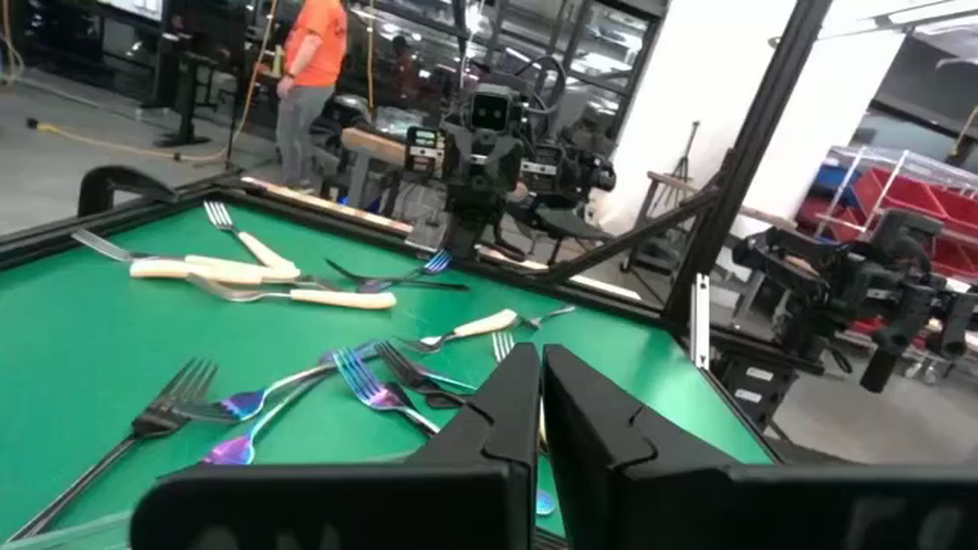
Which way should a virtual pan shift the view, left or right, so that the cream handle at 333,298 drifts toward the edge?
Right
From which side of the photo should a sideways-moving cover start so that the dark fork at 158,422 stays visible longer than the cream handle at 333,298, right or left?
Right
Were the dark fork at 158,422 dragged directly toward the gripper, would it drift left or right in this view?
Right
